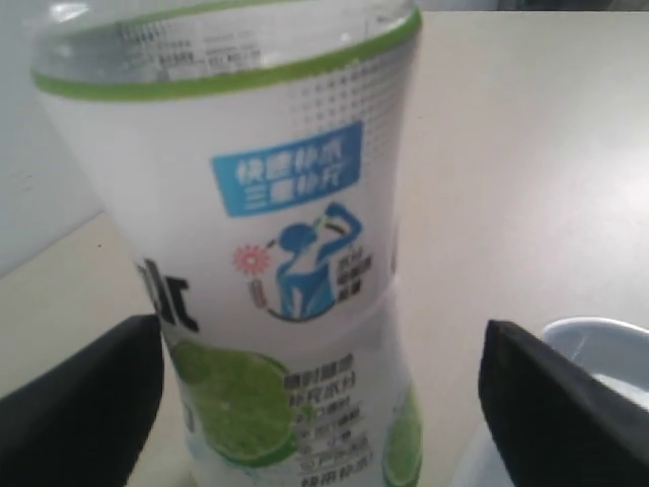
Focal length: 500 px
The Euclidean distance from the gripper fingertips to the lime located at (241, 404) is two centimetres.
